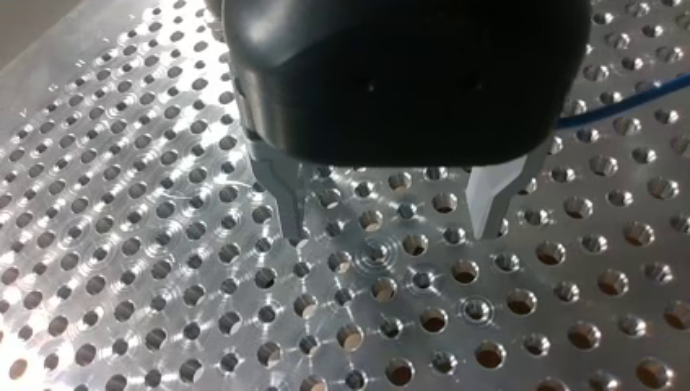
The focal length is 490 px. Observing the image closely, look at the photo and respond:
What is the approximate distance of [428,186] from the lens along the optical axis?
188 mm

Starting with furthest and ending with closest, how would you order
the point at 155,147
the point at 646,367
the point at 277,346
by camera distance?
1. the point at 155,147
2. the point at 277,346
3. the point at 646,367

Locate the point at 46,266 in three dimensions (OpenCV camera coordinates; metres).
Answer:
(-0.129, 0.023, 0.210)

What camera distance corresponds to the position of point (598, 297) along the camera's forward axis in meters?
0.155

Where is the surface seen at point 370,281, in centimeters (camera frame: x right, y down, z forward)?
(0.7, 2.5, 17.4)

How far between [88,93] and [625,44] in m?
0.258

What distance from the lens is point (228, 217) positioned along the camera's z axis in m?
0.202

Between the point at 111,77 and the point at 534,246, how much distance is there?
0.229 meters

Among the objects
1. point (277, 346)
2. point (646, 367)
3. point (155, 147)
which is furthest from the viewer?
point (155, 147)

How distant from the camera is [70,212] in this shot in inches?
8.75

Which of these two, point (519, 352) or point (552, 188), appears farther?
point (552, 188)

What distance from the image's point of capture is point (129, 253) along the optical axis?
8.05 inches

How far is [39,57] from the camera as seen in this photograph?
0.290 metres

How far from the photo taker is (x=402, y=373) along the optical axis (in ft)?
0.519

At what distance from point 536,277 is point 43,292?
19.2 cm

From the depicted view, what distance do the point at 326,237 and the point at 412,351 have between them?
54 mm

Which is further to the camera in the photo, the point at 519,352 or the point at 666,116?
the point at 666,116

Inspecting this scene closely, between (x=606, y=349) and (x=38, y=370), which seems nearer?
(x=606, y=349)

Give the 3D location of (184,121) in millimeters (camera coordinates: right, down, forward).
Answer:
(-79, -43, 236)

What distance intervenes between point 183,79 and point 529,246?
7.32 inches

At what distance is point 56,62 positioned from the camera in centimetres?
28.4

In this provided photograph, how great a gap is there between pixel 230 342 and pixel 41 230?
11.2 cm

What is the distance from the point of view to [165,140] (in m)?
0.232
